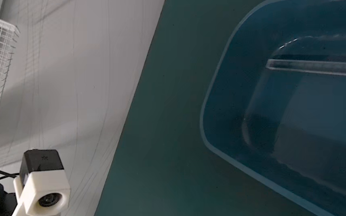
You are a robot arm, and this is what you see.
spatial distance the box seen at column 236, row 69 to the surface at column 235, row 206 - 158 millimetres.
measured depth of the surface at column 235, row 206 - 358 millimetres.
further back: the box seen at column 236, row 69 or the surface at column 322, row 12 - The box seen at column 236, row 69.
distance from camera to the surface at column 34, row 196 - 179 millimetres.
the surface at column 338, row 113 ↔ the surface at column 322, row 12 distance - 90 millimetres.
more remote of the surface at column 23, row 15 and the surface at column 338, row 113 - The surface at column 23, row 15.
